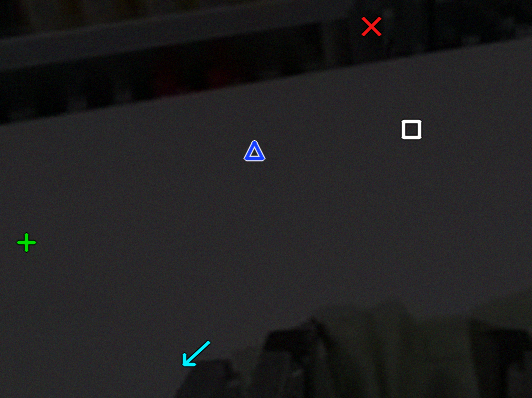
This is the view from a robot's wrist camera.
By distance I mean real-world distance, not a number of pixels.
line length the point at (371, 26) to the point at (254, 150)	62.0 cm.
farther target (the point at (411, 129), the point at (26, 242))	The point at (411, 129).
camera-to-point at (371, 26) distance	100.9 cm.
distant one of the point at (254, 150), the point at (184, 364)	The point at (254, 150).
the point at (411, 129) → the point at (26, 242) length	21.4 cm.
